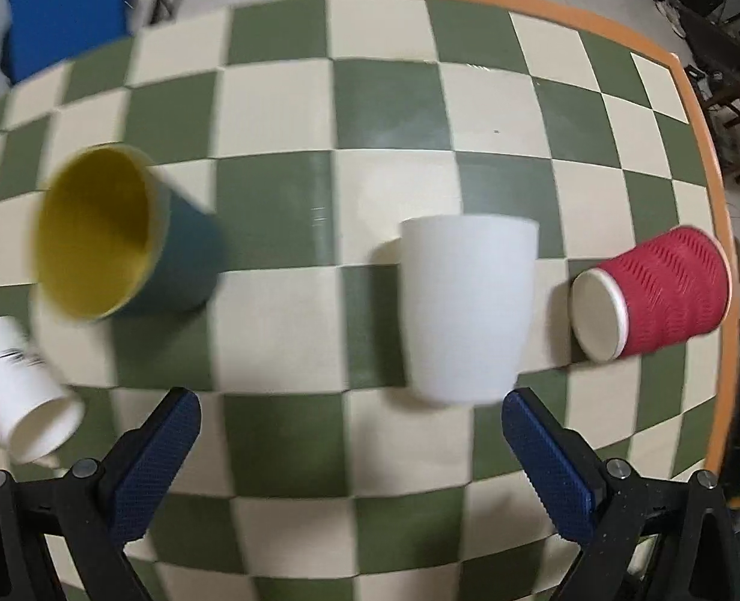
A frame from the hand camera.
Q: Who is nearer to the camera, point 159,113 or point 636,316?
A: point 636,316
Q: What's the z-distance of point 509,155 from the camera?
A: 23.6 cm
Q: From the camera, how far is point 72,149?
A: 20.2 cm
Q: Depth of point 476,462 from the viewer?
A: 23.2 cm
